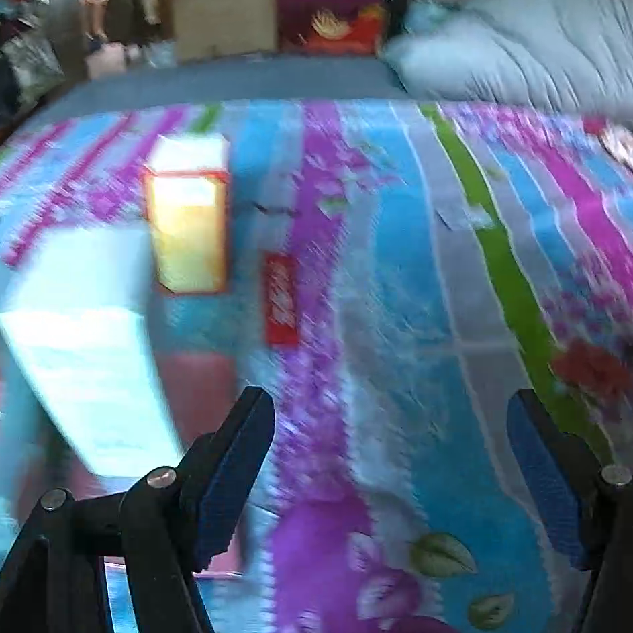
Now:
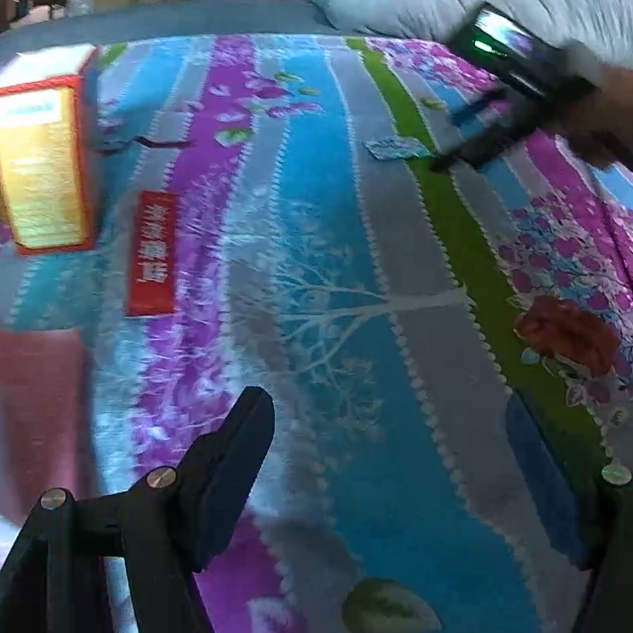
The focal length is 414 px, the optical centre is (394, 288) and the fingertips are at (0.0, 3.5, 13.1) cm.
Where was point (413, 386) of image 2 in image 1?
[472, 406]
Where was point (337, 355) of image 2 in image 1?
[420, 381]
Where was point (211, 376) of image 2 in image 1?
[331, 391]
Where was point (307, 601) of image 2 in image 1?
[387, 541]
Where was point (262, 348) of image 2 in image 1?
[368, 374]
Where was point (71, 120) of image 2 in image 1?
[221, 204]
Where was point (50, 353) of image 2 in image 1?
[204, 370]
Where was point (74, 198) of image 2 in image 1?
[217, 259]
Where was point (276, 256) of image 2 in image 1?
[374, 308]
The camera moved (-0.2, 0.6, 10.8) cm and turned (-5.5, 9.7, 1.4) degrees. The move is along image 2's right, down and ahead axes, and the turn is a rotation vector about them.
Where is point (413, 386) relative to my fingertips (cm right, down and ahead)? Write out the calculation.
In image 1: (472, 406)
Lens distortion: too large to triangulate
Depth by eye ~ 24.5 cm
Right of the camera = (x - centre x) * depth / focal length = (413 - 394) * 24.5 / 414 = 1.1 cm
Down from the camera = (y - centre y) * depth / focal length = (386 - 288) * 24.5 / 414 = 5.8 cm
Offset = (right, down, depth) - fingertips = (1.1, 5.8, 24.5) - (0.0, 3.5, 13.1) = (1.1, 2.3, 11.4) cm
Between the fingers? no
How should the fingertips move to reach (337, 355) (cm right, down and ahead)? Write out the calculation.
In image 1: (420, 381)
Lens distortion: too large to triangulate
Depth by eye ~ 24.8 cm
Right of the camera = (x - centre x) * depth / focal length = (337 - 394) * 24.8 / 414 = -3.4 cm
Down from the camera = (y - centre y) * depth / focal length = (355 - 288) * 24.8 / 414 = 4.0 cm
Offset = (right, down, depth) - fingertips = (-3.4, 4.0, 24.8) - (0.0, 3.5, 13.1) = (-3.4, 0.5, 11.7) cm
Between the fingers? no
